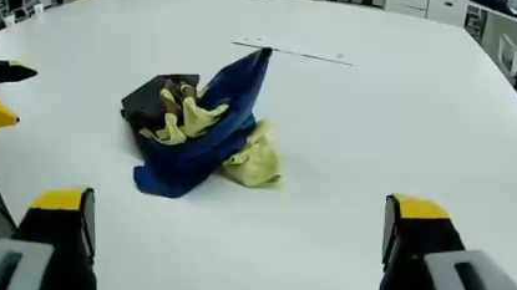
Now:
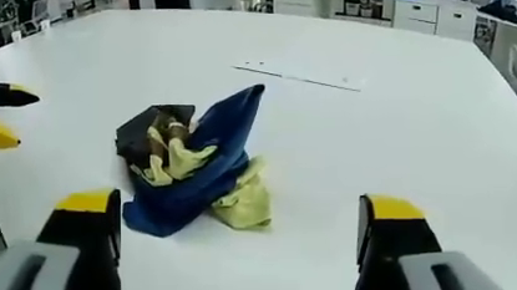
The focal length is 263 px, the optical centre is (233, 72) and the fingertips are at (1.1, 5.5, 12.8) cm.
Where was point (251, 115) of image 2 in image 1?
[260, 76]
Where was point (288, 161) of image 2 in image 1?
[290, 128]
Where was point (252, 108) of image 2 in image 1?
[260, 70]
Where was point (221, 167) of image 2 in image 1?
[230, 127]
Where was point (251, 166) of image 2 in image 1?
[257, 128]
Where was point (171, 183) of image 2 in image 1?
[184, 141]
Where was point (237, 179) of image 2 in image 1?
[247, 138]
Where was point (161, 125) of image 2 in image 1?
[172, 88]
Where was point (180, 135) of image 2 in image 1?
[192, 95]
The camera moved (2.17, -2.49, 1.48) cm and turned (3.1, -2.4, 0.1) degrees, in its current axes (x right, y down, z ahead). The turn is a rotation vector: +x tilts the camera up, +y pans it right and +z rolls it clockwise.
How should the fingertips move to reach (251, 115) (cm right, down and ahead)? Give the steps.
Match in image 1: (260, 76)
Lens distortion: small
Corrected for the turn = (260, 76) rotated by (-3.1, 2.4, -0.1) degrees = (271, 90)
Shift in y = 90 - 115 = -25 px
Pixels from centre = 90 - 72 = 18 px
Depth = (focal length · move down - pixels from centre · move ahead) / shift = (263 · (-2.49) - 18 · 1.48) / (-25) = (-654.87 - 26.64) / (-25) = -681.51 / (-25) = 27.3 cm
Right of the camera = (x - centre x) · depth / focal length = (251 - 233) · 27.3 / 263 = 1.9 cm
Down from the camera = (y - centre y) · depth / focal length = (115 - 72) · 27.3 / 263 = 4.5 cm
Offset = (right, down, depth) - fingertips = (1.9, 4.5, 27.3) - (1.1, 5.5, 12.8) = (0.8, -1.0, 14.5) cm
Between the fingers? no
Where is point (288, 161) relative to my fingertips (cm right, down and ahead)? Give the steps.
Match in image 1: (290, 128)
Lens distortion: too large to triangulate
Estimated depth ≈ 32.1 cm
Right of the camera ≈ 7.1 cm
Down from the camera ≈ 11.4 cm
Offset = (right, down, depth) - fingertips = (7.1, 11.4, 32.1) - (1.1, 5.5, 12.8) = (6.0, 5.9, 19.3) cm
Between the fingers? no
